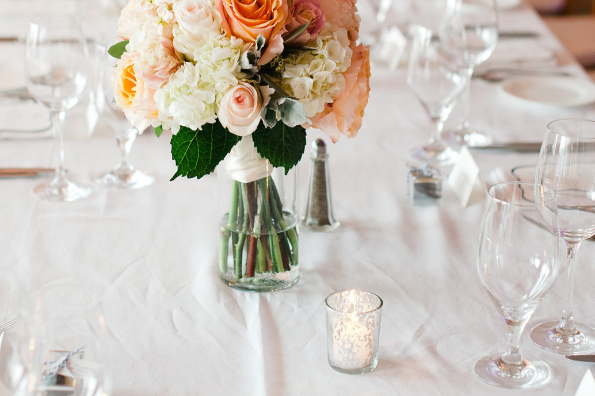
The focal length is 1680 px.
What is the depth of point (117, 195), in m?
1.764
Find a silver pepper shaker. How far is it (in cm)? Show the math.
Location: (319, 191)
Opposite edges: (318, 138), (319, 230)
Apparent size = √((319 − 318)² + (230 − 138)²) = 92 px
Physical size ≈ 9.3 cm
Depth = focal length × physical size ÷ apparent size = 1680 × 9.3 ÷ 92 = 169.8 cm
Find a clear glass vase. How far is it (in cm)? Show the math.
Location: (257, 222)
Opposite edges: (249, 137), (263, 291)
Apparent size = √((263 − 249)² + (291 − 137)²) = 155 px
Physical size ≈ 14.4 cm
Depth = focal length × physical size ÷ apparent size = 1680 × 14.4 ÷ 155 = 156.1 cm
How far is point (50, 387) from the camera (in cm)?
126.3
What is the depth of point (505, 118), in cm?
198.2
